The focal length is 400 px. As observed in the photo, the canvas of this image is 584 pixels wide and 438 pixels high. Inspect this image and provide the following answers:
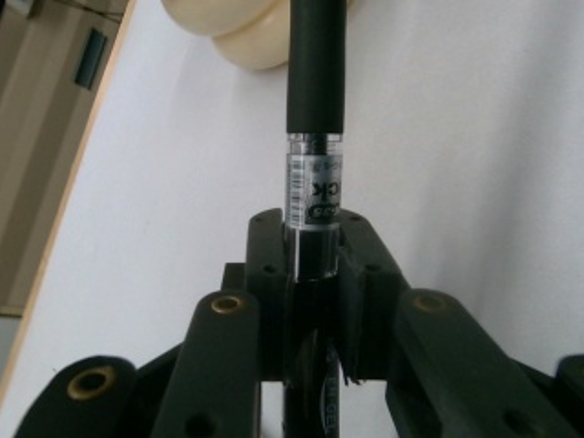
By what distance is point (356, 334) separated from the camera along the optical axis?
7.7cm

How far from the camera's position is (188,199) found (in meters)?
0.24

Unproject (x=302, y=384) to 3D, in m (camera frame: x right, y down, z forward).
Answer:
(0.002, 0.034, 0.083)

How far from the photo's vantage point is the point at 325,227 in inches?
3.24

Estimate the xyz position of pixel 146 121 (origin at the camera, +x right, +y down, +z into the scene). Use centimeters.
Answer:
(-11.9, -8.0, 31.6)

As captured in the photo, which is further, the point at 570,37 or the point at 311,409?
the point at 570,37

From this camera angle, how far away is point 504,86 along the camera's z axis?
137mm

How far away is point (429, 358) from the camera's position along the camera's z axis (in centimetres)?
5.9

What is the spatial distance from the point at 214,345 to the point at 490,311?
9.4 centimetres

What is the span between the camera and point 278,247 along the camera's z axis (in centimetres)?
8.6

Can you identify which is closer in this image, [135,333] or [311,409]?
[311,409]

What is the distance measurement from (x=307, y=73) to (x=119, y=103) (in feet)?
1.14

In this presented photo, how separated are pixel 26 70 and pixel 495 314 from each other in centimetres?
154.3

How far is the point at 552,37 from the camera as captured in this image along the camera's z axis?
13.2 cm

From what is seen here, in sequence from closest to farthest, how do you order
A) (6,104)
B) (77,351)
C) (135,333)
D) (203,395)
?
1. (203,395)
2. (135,333)
3. (77,351)
4. (6,104)

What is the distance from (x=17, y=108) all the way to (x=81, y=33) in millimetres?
355

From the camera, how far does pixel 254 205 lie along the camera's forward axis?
204mm
